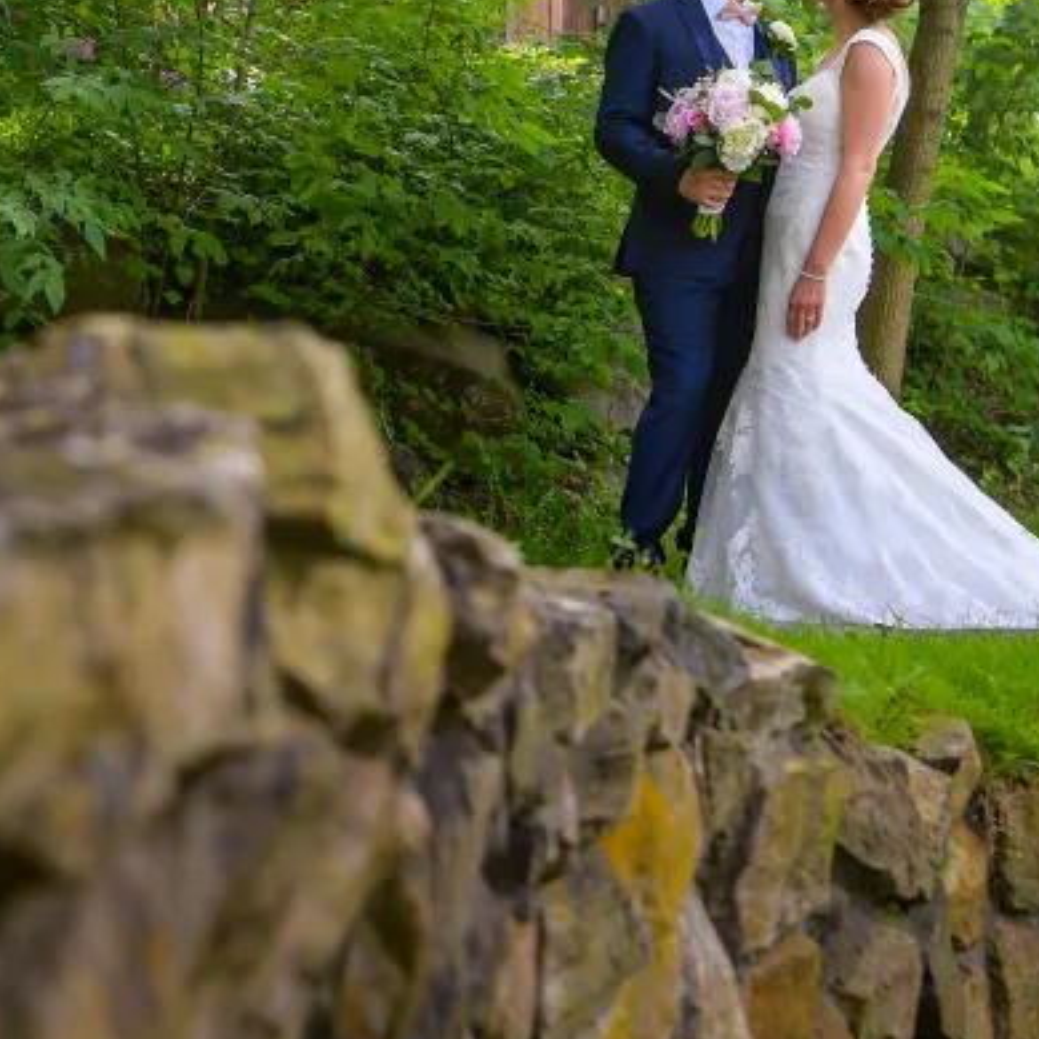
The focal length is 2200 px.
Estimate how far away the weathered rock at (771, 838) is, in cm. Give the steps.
Opposite edges: (825, 739), (741, 963)
Actual size ≈ 39.4 cm
Apparent size = √((825 − 741)² + (963 − 739)²) = 239 px
Depth = focal length × actual size / apparent size = 2200 × 39.4 / 239 = 362.7 cm
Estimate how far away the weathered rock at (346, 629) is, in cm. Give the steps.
Opposite edges: (408, 544), (407, 751)
Actual size ≈ 17.1 cm
Apparent size = √((408 − 407)² + (751 − 544)²) = 207 px
Depth = focal length × actual size / apparent size = 2200 × 17.1 / 207 = 181.7 cm
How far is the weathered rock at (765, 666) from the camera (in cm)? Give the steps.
Opposite edges: (674, 630), (838, 703)
Actual size ≈ 29.5 cm
Apparent size = √((838 − 674)² + (703 − 630)²) = 180 px
Depth = focal length × actual size / apparent size = 2200 × 29.5 / 180 = 360.6 cm
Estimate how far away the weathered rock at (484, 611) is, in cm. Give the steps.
Opposite edges: (431, 513), (461, 711)
Actual size ≈ 21.1 cm
Apparent size = √((461 − 431)² + (711 − 513)²) = 200 px
Depth = focal length × actual size / apparent size = 2200 × 21.1 / 200 = 232.1 cm
